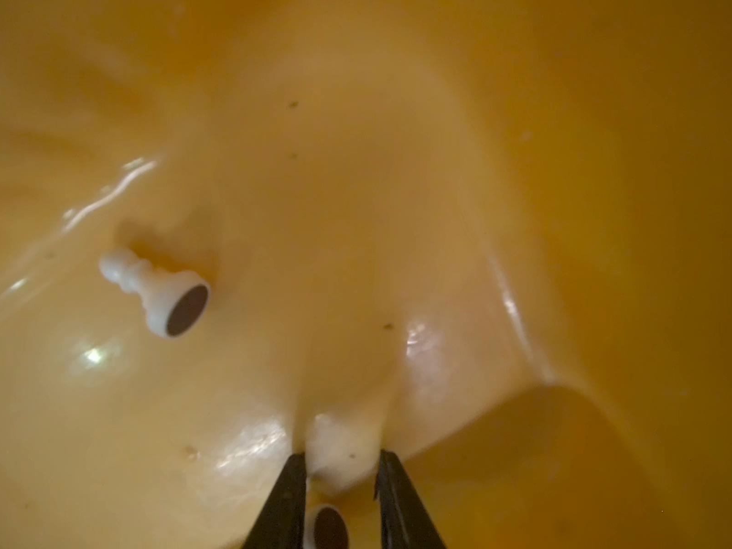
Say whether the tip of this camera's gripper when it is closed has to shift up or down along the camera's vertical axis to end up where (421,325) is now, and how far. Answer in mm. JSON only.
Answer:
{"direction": "up", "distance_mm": 42}

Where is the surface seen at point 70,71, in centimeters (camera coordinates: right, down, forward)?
(-6.2, -4.0, 6.2)

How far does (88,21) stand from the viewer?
6.0 centimetres

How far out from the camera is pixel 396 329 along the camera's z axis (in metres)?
0.09

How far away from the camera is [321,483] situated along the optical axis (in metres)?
0.10

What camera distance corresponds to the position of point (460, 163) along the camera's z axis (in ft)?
0.28

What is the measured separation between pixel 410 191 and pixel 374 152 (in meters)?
0.01

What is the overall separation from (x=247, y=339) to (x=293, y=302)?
0.02 metres

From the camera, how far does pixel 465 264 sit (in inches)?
3.56

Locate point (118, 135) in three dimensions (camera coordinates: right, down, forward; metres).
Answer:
(-0.058, -0.031, 0.070)

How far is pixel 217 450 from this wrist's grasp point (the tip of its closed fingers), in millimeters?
38

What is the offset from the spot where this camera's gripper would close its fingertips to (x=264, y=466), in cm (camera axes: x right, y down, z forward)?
(-2.4, 0.1, 0.3)

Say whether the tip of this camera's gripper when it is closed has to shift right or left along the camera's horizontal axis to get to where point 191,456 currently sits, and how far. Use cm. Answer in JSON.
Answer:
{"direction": "left", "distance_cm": 4.7}

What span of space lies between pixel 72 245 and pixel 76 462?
66mm

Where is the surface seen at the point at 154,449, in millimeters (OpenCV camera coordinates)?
(-67, 52, 89)

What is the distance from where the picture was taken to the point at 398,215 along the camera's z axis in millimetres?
86

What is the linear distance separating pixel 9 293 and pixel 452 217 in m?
0.12

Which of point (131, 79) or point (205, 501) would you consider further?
point (205, 501)

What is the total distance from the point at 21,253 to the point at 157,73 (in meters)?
0.06

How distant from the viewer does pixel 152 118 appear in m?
0.07

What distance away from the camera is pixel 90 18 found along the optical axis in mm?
60

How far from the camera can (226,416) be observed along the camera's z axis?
0.09m

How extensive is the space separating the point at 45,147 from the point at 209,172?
0.04 metres
